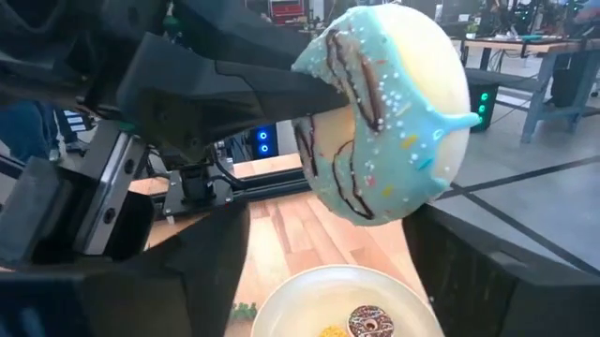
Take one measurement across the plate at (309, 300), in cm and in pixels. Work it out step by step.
Real size ≈ 17.6 cm
Edges: (266, 300), (421, 300)
Size in the image = 421 - 266 = 155 px
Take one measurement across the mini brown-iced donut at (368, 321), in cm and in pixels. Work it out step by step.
Real size ≈ 4.7 cm
Edges: (349, 321), (392, 321)
Size in the image = 392 - 349 = 43 px
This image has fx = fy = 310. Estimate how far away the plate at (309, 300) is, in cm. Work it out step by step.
Depth = focal length * real size / size in the image = 310 * 17.6 / 155 = 35.2 cm
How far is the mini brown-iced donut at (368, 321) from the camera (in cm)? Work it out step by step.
Depth = focal length * real size / size in the image = 310 * 4.7 / 43 = 33.9 cm
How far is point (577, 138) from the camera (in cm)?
297.2
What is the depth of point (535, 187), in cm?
222.1
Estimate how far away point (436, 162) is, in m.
0.09
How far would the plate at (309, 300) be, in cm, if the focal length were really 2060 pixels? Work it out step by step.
Depth = focal length * real size / size in the image = 2060 * 17.6 / 155 = 233.9 cm
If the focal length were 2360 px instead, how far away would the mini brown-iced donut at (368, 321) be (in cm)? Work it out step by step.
Depth = focal length * real size / size in the image = 2360 * 4.7 / 43 = 258.0 cm
